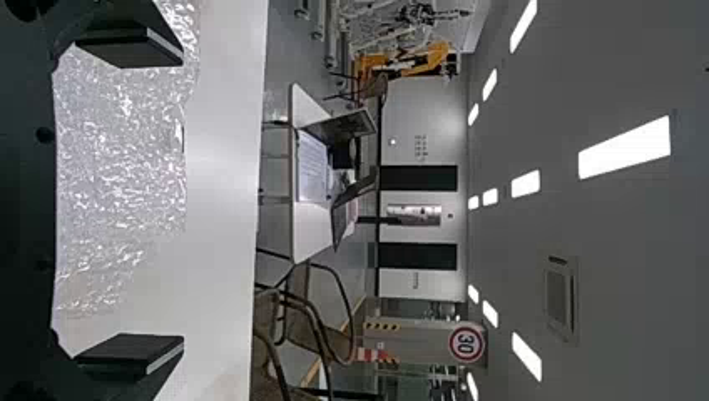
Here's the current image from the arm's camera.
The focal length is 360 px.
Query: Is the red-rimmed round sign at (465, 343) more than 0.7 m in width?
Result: no
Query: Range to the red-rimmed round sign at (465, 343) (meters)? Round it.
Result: 4.53 m
